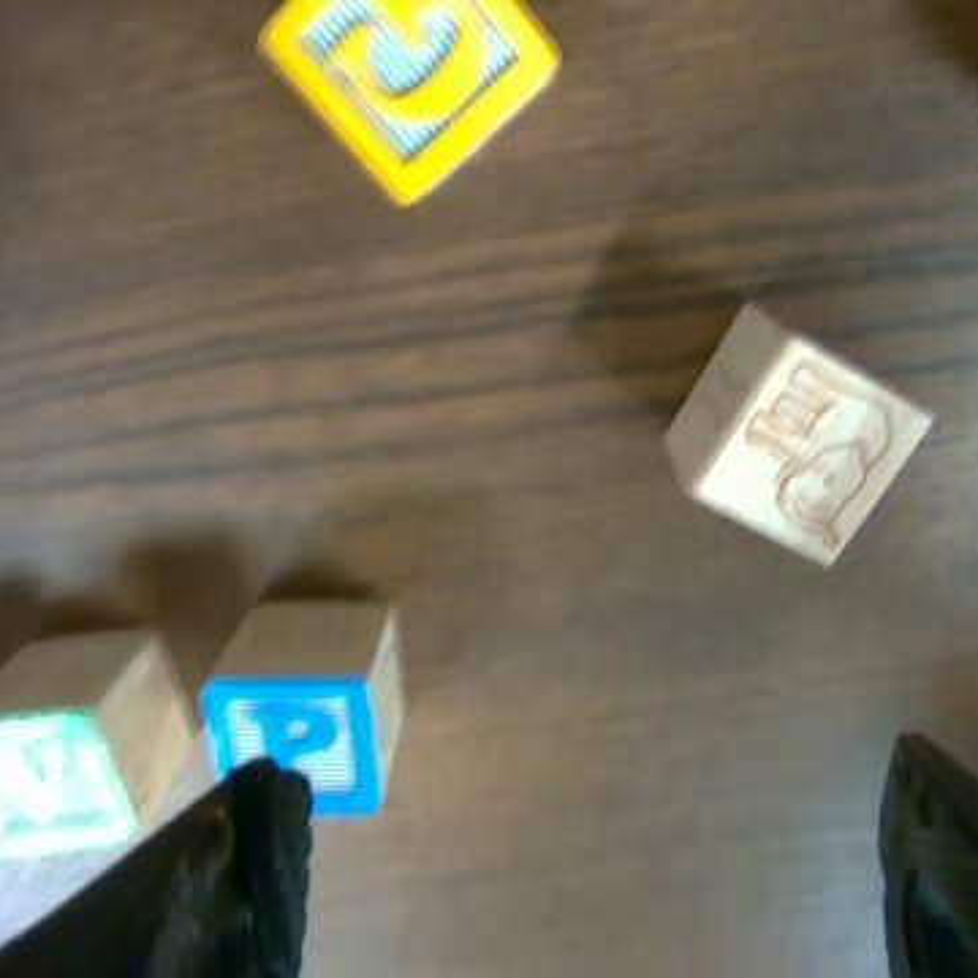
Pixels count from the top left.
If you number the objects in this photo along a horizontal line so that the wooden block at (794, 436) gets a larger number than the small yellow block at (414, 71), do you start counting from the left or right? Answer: left
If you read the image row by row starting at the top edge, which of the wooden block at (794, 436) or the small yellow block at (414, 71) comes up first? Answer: the small yellow block
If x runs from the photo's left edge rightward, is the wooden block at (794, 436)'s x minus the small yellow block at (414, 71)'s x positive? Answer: yes
